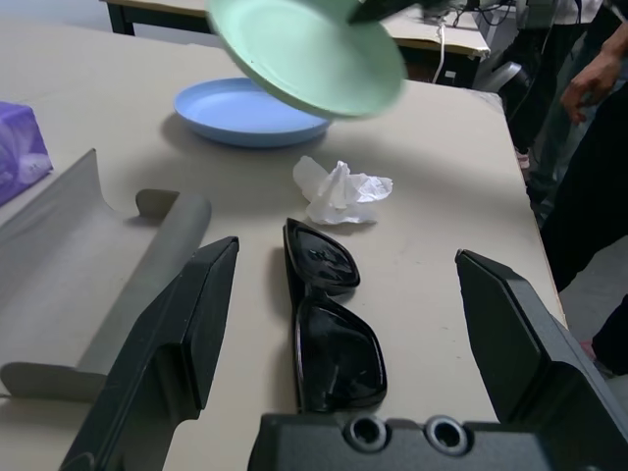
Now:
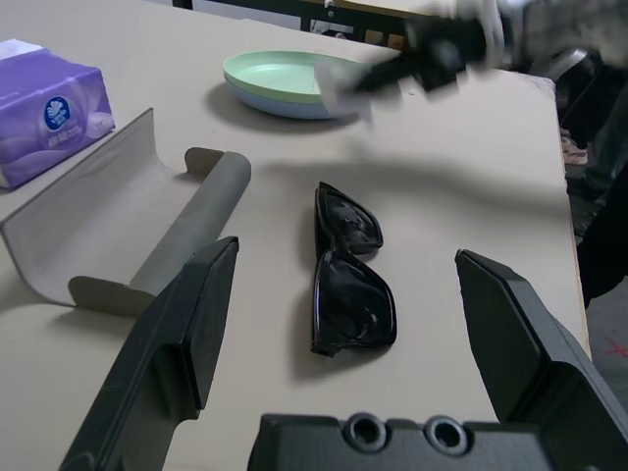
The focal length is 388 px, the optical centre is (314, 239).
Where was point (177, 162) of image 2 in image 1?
[126, 205]
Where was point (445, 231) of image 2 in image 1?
[421, 259]
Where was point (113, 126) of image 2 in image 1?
[50, 167]
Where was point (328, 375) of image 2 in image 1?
hidden
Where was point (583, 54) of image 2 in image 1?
[518, 67]
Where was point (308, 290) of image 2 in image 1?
[287, 343]
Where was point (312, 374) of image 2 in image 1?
hidden
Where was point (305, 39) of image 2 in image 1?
hidden
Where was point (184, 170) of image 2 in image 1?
[137, 213]
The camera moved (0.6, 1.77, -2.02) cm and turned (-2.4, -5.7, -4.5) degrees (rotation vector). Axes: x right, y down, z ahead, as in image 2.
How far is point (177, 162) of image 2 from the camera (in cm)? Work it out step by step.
In image 1: (126, 205)
Lens distortion: small
With the camera's turn undone = (126, 205) rotated by (2.4, 5.7, 4.5) degrees = (174, 178)
Disparity in y = 178 - 162 = 16 px
Pixels from centre = 178 - 239 = -61 px
Depth = (focal length * move down - pixels from centre * move ahead) / disparity = (388 * 1.77 - (-61) * (-2.02)) / 16 = (686.76 - 123.22) / 16 = 563.54 / 16 = 35.2 cm
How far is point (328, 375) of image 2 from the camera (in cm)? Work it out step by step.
In image 1: hidden, so can't triangulate
Depth ≈ 20.9 cm
